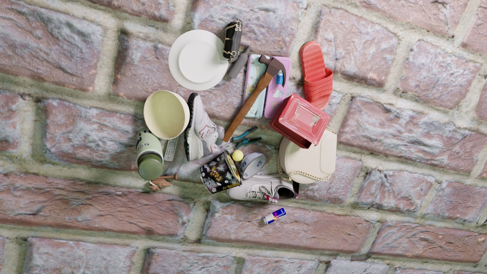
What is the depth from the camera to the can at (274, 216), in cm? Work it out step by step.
Edges: (263, 221), (285, 210)
Real size parallel to the image plane ≈ 9.6 cm
Size in the image = √((285 − 263)² + (221 − 210)²) = 25 px
Focal length ≈ 350 px
Distance from the camera = focal length × real size / size in the image = 350 × 9.6 / 25 = 134.4 cm
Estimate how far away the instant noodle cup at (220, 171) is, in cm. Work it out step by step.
Edges: (224, 150), (240, 185)
Real size parallel to the image plane ≈ 13.2 cm
Size in the image = √((240 − 224)² + (185 − 150)²) = 38 px
Distance from the camera = focal length × real size / size in the image = 350 × 13.2 / 38 = 121.6 cm
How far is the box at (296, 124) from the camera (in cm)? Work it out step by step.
Edges: (279, 107), (322, 135)
Real size parallel to the image plane ≈ 17.1 cm
Size in the image = √((322 − 279)² + (135 − 107)²) = 51 px
Distance from the camera = focal length × real size / size in the image = 350 × 17.1 / 51 = 117.4 cm
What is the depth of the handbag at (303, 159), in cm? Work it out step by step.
Edges: (278, 155), (336, 155)
Real size parallel to the image plane ≈ 21.2 cm
Size in the image = 336 − 278 = 58 px
Distance from the camera = focal length × real size / size in the image = 350 × 21.2 / 58 = 127.9 cm
